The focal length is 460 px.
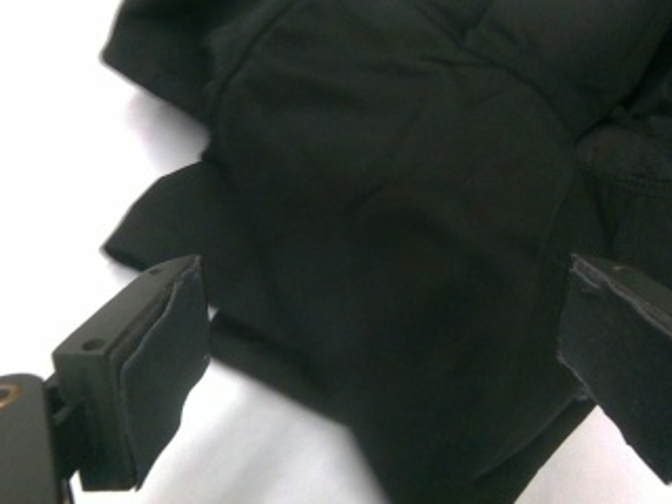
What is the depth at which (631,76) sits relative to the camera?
0.191m

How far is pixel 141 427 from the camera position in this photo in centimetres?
6.9

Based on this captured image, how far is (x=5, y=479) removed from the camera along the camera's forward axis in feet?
0.157

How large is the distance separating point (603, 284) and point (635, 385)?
18 millimetres

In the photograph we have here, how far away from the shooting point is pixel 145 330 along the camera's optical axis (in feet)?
0.231

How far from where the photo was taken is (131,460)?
0.216 feet

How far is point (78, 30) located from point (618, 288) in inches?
10.11

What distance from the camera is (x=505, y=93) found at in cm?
19.7

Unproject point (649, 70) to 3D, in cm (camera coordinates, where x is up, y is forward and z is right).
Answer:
(7.8, 19.2, 13.4)

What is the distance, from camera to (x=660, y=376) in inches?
2.70

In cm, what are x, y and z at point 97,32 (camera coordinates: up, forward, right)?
(11.0, 22.5, -11.9)

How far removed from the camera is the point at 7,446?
0.052 metres
